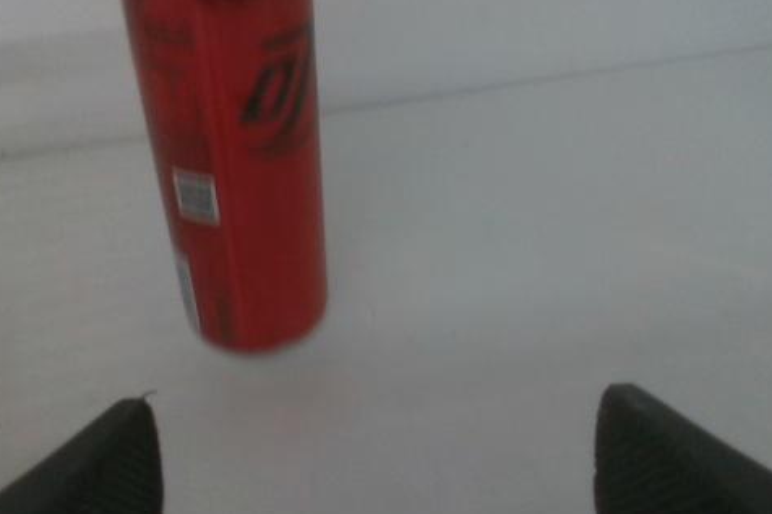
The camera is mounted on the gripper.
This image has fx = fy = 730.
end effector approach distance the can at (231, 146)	12cm
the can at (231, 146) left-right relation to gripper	Left
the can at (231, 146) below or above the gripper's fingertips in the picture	Above
